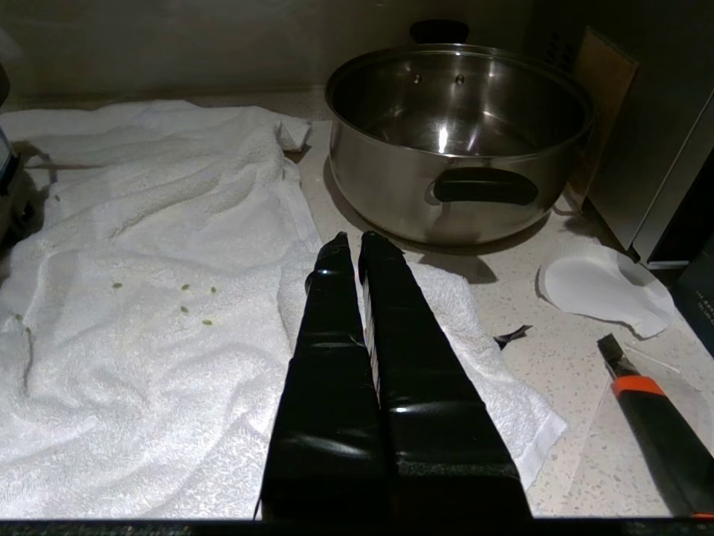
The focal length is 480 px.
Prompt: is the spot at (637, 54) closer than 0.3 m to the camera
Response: No.

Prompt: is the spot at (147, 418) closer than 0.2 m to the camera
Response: No.

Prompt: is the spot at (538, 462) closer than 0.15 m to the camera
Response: No.

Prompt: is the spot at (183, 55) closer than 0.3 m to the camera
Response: No.

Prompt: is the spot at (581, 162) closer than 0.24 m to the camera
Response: No.

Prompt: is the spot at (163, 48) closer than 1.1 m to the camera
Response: Yes.

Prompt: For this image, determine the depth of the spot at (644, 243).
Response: 0.395 m.

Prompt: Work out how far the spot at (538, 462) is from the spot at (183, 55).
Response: 0.606 m.

